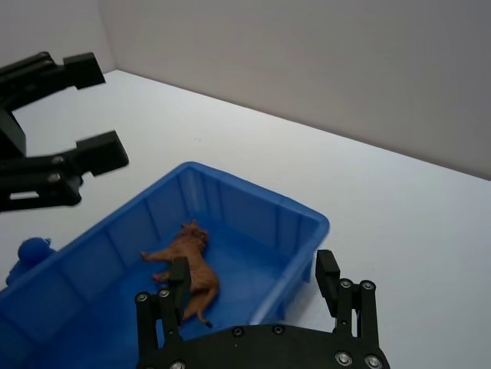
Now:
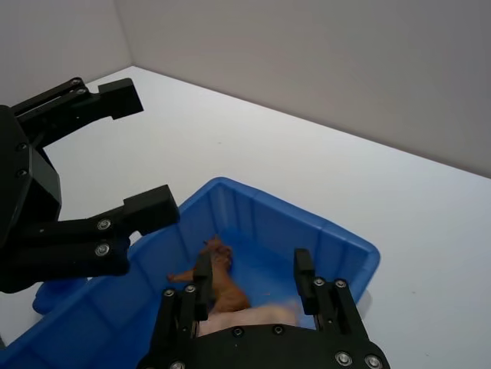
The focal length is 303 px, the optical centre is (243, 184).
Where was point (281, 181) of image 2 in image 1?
[253, 171]
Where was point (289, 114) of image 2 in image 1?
[265, 112]
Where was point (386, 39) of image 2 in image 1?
[347, 38]
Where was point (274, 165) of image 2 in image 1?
[247, 157]
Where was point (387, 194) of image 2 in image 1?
[350, 181]
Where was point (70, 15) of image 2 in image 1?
[56, 20]
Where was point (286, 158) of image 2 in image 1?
[259, 151]
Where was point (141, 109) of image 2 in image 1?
[103, 82]
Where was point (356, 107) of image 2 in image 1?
[325, 103]
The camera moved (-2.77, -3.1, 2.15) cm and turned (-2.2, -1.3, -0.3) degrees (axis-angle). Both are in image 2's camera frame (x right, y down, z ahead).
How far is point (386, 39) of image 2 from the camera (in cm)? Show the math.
Match in image 1: (347, 38)
Lens distortion: small
With the camera's turn undone = (347, 38) rotated by (2.2, 1.3, 0.3) degrees = (358, 23)
Disparity in x = 358 - 386 = -28 px
Pixels from centre = 358 - 243 = 115 px
Depth = (focal length * move right - pixels from centre * move ahead) / disparity = (303 * (-2.77) - 115 * 2.15) / (-28) = (-839.31 - 247.25) / (-28) = -1086.56 / (-28) = 38.8 cm
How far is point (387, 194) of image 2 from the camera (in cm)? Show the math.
Match in image 1: (350, 181)
Lens distortion: small
With the camera's turn undone = (350, 181) rotated by (2.2, 1.3, 0.3) degrees = (358, 170)
Disparity in x = 358 - 387 = -29 px
Pixels from centre = 358 - 243 = 115 px
Depth = (focal length * move right - pixels from centre * move ahead) / disparity = (303 * (-2.77) - 115 * 2.15) / (-29) = (-839.31 - 247.25) / (-29) = -1086.56 / (-29) = 37.5 cm
